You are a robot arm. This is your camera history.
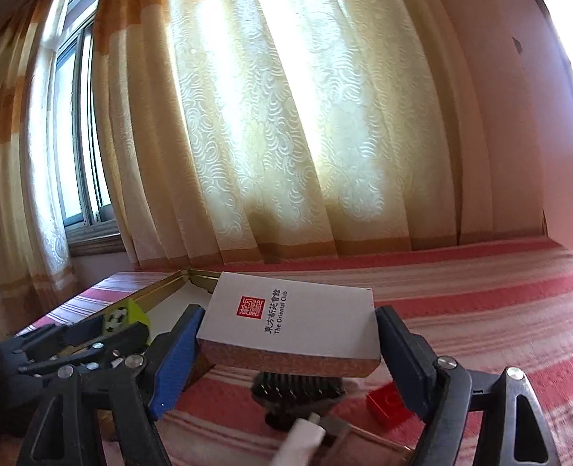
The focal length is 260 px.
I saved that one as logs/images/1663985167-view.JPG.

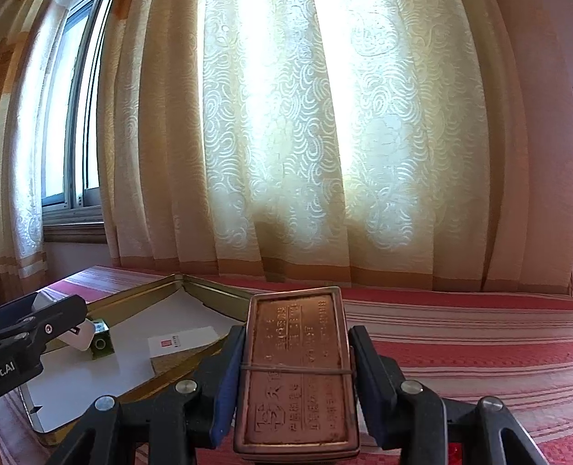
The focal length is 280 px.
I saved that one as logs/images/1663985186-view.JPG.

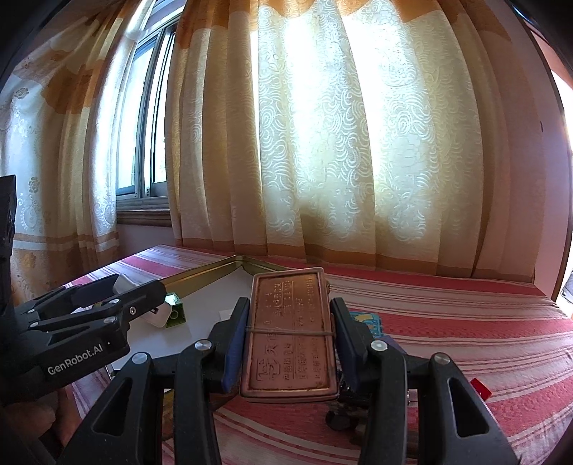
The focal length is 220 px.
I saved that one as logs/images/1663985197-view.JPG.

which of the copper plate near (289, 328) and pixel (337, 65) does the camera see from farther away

Pixel (337, 65) is deeper.

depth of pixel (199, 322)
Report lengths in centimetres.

27.0 cm, roughly.

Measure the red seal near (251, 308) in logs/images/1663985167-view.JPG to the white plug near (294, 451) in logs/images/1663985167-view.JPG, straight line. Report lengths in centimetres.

That's roughly 10.6 cm.

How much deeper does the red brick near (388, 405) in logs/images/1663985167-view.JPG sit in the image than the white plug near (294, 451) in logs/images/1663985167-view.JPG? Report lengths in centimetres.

By about 3.2 cm.

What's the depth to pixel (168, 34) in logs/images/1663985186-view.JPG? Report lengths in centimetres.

I'd say 45.0 cm.

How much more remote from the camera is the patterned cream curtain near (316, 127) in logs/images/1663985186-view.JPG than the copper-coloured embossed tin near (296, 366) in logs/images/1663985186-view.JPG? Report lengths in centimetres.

The patterned cream curtain near (316, 127) in logs/images/1663985186-view.JPG is 33.7 cm farther back.

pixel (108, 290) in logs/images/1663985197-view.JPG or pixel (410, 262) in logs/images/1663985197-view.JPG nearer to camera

Pretty sure it's pixel (108, 290) in logs/images/1663985197-view.JPG.

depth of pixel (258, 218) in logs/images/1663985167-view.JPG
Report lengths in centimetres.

Close to 57.8 cm.

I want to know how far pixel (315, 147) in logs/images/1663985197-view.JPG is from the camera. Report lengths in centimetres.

About 45.7 cm from the camera.

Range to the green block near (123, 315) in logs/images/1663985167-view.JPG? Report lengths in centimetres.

Depth: 17.2 cm.

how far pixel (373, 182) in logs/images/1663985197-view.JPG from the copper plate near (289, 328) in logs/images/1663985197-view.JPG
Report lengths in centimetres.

Looks like 39.5 cm.

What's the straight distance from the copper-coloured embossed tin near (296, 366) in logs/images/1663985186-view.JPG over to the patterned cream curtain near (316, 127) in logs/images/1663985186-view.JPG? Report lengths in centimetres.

About 40.3 cm apart.

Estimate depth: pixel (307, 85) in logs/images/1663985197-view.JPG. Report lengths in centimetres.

Around 40.3 cm.

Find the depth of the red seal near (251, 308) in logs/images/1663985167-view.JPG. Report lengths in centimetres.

The camera is 10.9 cm from the red seal near (251, 308) in logs/images/1663985167-view.JPG.

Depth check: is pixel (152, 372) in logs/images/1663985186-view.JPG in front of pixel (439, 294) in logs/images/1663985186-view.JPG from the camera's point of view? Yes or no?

Yes.

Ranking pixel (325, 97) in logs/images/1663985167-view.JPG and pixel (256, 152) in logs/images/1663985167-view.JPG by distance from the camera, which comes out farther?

The farther one is pixel (256, 152) in logs/images/1663985167-view.JPG.

